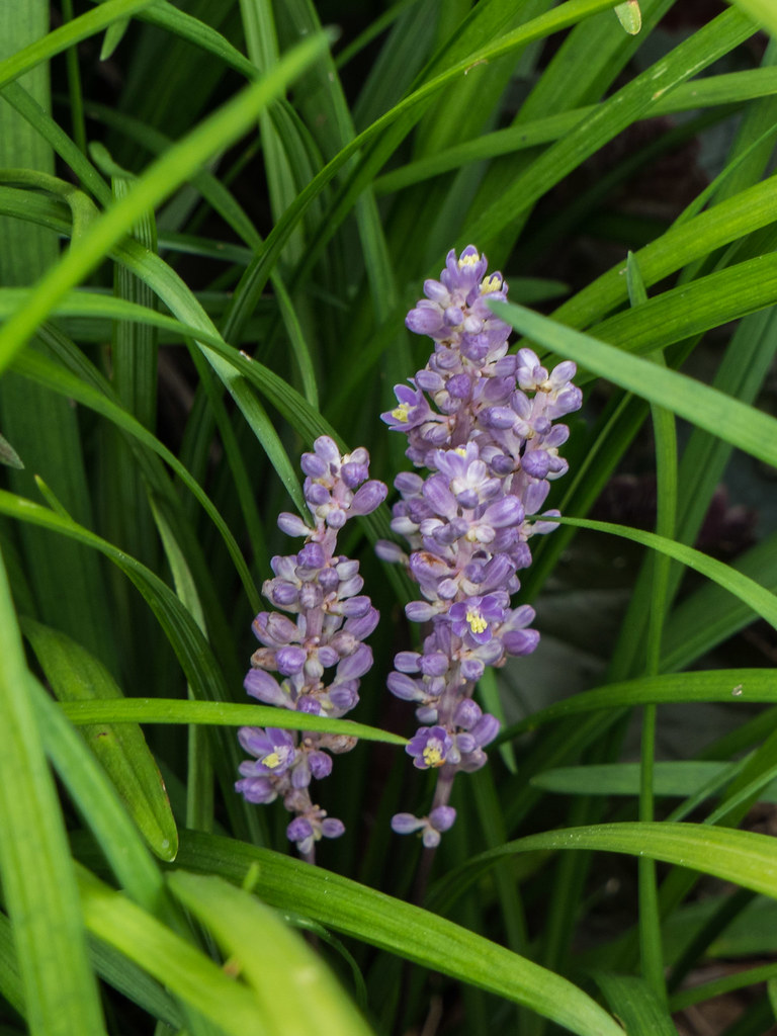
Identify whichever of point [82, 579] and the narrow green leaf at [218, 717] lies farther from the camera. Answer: point [82, 579]
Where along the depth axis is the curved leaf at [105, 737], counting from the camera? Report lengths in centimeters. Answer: 26.9
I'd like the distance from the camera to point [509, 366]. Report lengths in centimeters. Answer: 26.9
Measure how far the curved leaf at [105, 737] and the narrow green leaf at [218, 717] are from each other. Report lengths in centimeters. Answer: 3.5
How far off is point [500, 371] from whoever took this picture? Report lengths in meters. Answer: 0.269
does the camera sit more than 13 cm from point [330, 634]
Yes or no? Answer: yes
